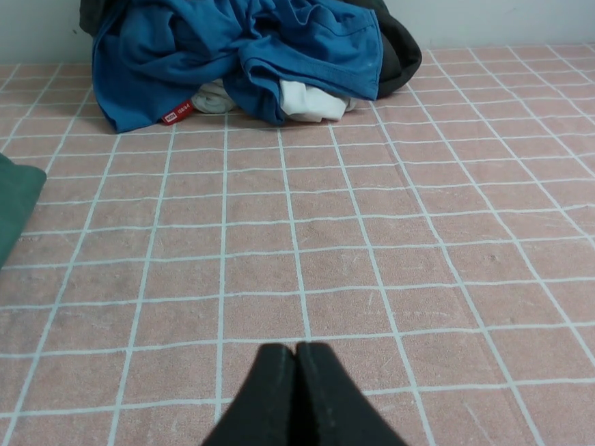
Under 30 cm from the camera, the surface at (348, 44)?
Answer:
no
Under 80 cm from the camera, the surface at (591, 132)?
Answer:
yes
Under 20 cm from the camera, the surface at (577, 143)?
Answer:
no
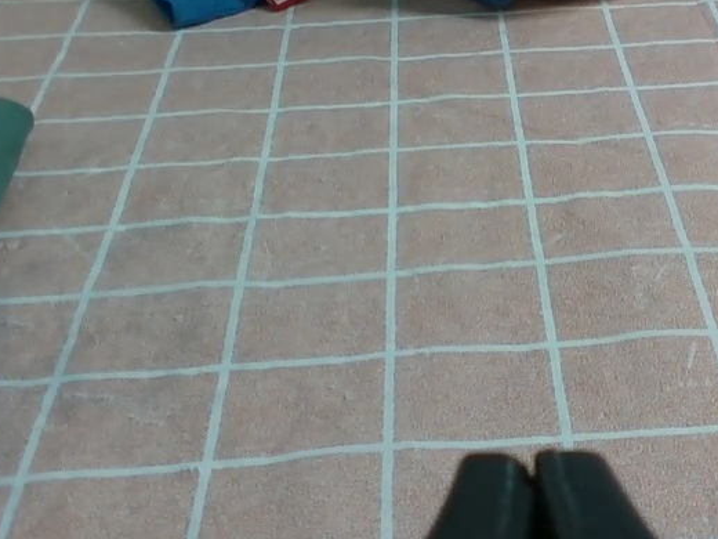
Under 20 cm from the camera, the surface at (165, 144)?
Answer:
no
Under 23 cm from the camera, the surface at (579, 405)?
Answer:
no
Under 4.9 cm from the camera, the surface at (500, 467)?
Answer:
no
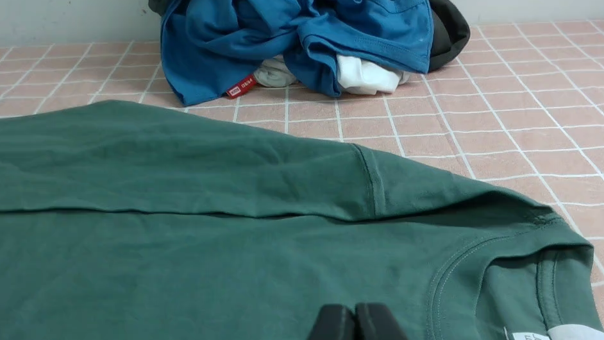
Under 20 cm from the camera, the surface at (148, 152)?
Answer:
no
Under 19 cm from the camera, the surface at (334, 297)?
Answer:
no
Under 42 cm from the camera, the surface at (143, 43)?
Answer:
no
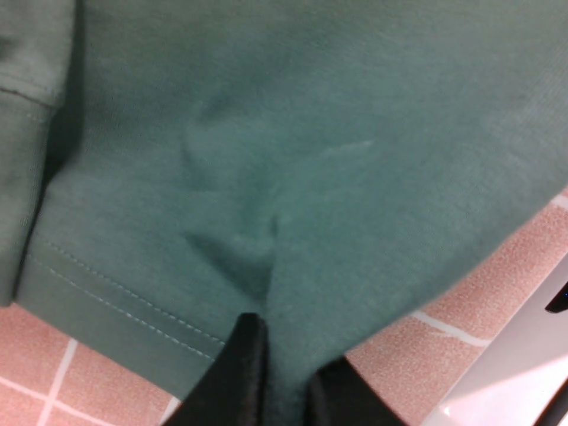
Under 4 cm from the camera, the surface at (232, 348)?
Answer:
no
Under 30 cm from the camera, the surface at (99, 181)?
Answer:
yes
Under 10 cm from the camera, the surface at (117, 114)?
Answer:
no
